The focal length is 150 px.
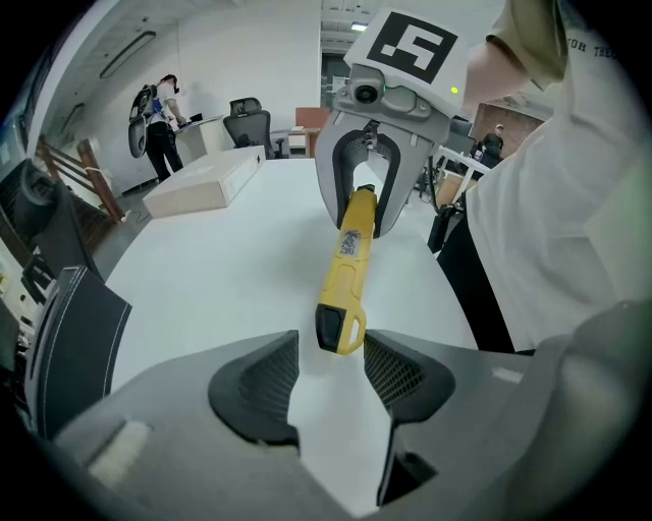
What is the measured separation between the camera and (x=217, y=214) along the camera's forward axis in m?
0.257

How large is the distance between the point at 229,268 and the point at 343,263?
6.13 inches

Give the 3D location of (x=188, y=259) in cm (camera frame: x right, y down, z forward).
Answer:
(-20.8, 0.7, 18.1)

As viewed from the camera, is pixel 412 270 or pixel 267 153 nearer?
pixel 412 270

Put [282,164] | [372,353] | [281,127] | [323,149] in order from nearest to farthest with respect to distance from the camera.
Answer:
1. [372,353]
2. [323,149]
3. [282,164]
4. [281,127]

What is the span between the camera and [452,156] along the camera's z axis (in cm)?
152.5

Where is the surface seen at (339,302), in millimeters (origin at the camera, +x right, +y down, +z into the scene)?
(7, 30, 93)

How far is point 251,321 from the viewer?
0.137m

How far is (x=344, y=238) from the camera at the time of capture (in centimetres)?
12.0

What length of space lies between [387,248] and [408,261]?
0.109 feet

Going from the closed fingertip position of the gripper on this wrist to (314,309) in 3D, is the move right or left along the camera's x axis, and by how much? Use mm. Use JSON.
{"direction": "left", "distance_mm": 23}

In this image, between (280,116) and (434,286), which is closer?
(434,286)

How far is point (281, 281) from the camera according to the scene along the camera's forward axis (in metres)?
0.170

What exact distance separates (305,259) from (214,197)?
0.238 meters

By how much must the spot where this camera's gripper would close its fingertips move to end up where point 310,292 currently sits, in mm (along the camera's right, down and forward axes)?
(-28, -13, 53)

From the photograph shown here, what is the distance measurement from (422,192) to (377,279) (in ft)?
8.237

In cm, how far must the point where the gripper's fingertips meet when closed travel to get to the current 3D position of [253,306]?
9.5

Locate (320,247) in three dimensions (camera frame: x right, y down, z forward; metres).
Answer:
(-0.012, -0.011, 0.208)

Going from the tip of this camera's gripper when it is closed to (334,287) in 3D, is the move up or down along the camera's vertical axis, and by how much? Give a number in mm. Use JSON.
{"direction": "up", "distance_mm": 33}

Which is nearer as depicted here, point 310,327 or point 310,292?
point 310,327

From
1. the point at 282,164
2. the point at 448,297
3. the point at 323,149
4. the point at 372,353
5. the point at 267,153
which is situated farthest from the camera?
the point at 267,153

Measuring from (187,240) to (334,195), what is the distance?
0.258 metres

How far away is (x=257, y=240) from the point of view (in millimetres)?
212

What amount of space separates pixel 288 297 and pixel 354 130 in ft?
0.577

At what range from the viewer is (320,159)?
13.2 cm

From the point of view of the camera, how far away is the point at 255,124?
1.195 meters

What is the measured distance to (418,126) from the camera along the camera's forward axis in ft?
0.308
